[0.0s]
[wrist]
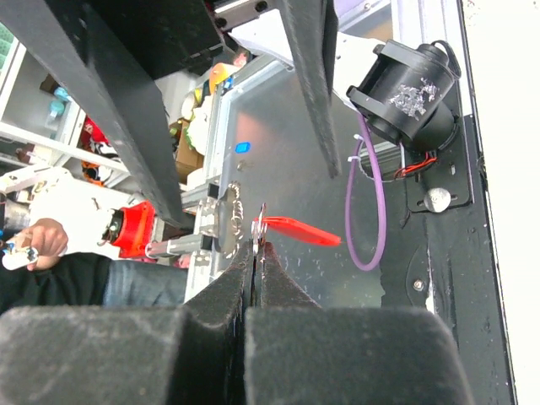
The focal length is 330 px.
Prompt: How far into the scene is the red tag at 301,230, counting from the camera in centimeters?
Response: about 14.7cm

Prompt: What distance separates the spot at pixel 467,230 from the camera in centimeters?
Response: about 35.7cm

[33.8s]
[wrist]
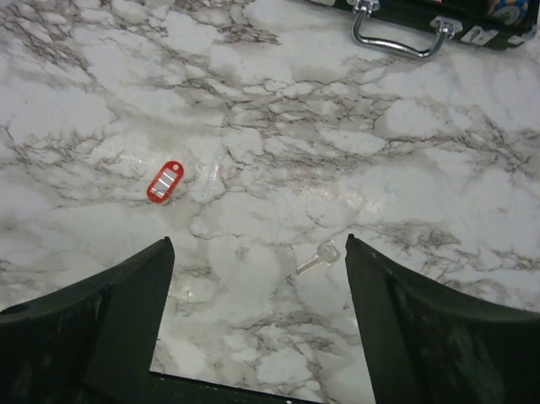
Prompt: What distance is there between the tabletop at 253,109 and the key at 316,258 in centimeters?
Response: about 17.7cm

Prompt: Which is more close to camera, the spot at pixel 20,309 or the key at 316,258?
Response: the spot at pixel 20,309

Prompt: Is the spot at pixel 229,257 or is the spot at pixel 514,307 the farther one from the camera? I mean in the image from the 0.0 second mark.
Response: the spot at pixel 229,257

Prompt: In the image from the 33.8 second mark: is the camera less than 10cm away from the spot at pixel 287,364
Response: no

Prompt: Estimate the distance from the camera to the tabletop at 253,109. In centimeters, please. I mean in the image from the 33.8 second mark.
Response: about 36.4cm

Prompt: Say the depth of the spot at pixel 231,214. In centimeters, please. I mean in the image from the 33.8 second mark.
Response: about 35.7cm

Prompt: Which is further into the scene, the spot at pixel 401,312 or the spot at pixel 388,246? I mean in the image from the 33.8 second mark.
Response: the spot at pixel 388,246

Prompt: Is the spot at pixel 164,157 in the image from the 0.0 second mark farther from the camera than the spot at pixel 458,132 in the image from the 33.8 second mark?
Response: no

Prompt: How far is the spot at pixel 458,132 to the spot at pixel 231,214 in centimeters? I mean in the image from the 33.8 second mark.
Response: about 28.4cm

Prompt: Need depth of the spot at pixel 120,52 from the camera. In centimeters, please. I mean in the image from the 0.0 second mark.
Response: about 13.2cm

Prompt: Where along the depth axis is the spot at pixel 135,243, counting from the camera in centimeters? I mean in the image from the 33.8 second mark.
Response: about 34.5cm

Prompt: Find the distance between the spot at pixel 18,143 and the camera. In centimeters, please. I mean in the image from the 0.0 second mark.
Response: about 176.0cm

